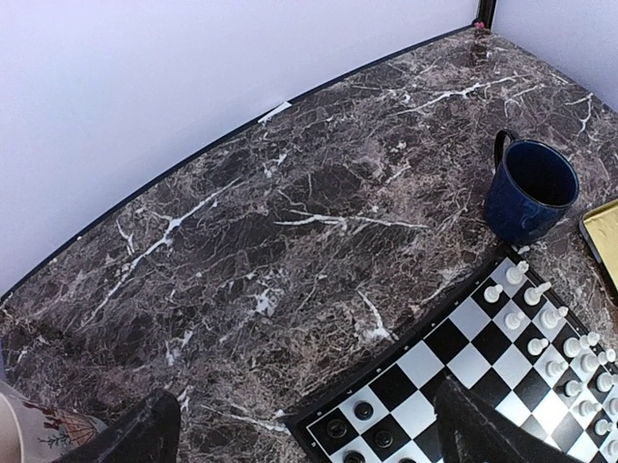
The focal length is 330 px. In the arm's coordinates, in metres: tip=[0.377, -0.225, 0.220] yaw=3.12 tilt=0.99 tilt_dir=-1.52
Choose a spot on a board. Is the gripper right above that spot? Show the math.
Board: at (464, 341)
Where the gripper would land: (334, 415)
Error right in the picture ≈ 0.123 m
Error up in the picture ≈ 0.053 m
Picture right, in the arm's axes = (cos(yaw), sin(yaw)) = (cos(3.12), sin(3.12)) = (-1.000, 0.022)
Picture up, in the arm's axes = (-sin(yaw), cos(yaw)) = (-0.022, -1.000)
Move = error right * picture right + error up * picture up = 0.123 * (-1.000, 0.022) + 0.053 * (-0.022, -1.000) = (-0.124, -0.050) m
Target = tip + move = (0.377, -0.225) + (-0.124, -0.050) = (0.253, -0.275) m
Length of the move = sqrt((-0.124)^2 + (-0.050)^2) = 0.134 m
Lined up (within 0.02 m)? 0.134 >= 0.02, so no
